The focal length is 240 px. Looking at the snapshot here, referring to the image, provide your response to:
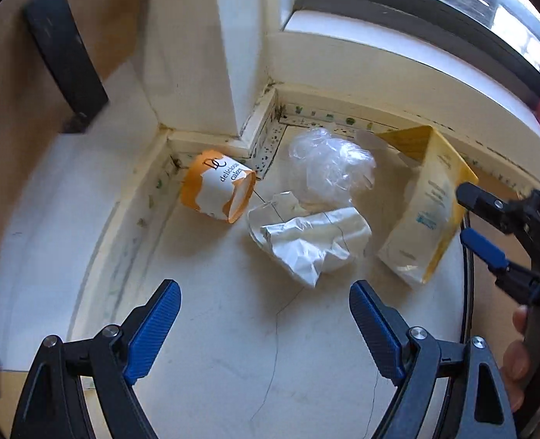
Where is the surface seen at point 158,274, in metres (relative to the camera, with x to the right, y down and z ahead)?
(-0.100, 0.049, 0.193)

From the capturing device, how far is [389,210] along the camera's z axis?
22.0cm

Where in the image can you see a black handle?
(66, 62)

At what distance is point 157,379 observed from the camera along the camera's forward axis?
152 mm

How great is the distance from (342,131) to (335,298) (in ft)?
0.621

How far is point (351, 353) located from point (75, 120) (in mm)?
237

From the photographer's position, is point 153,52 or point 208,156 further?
point 208,156

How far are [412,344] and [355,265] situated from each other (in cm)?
13.5

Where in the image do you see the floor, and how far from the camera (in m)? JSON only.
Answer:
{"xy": [225, 364], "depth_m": 0.162}

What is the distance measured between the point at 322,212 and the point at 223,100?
0.383 ft

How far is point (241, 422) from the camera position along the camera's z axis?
5.46 inches

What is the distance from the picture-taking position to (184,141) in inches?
8.20

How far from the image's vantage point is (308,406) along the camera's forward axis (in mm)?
145

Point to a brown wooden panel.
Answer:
(0,131)

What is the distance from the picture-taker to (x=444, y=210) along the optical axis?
147 millimetres

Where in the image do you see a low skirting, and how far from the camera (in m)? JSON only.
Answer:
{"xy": [399, 112], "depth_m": 0.229}

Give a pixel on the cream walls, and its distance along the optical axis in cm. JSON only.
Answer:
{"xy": [341, 69], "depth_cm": 20.8}

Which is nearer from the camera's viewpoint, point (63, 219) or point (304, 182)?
point (63, 219)

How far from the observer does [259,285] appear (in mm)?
191

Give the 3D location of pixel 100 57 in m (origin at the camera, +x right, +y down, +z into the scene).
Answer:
(-0.093, -0.091, 0.084)

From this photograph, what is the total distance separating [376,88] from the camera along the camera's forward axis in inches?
8.45

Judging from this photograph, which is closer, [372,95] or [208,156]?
[208,156]
